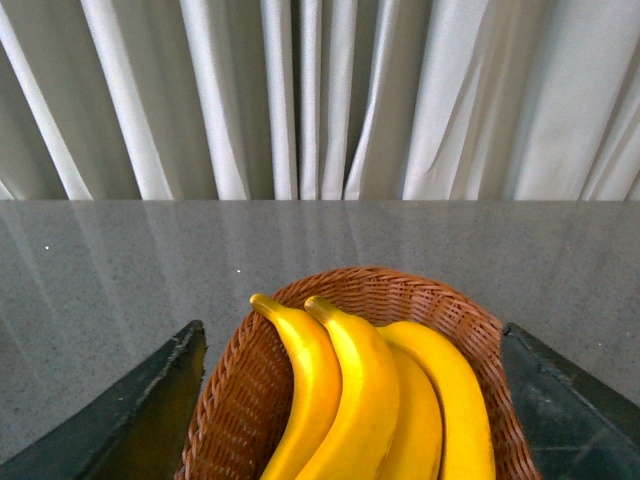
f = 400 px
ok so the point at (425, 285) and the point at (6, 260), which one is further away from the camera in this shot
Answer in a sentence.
The farther one is the point at (6, 260).
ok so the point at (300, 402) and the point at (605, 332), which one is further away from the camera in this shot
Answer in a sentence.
The farther one is the point at (605, 332).
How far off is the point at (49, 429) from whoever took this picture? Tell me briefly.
Estimated at 33.0 cm.
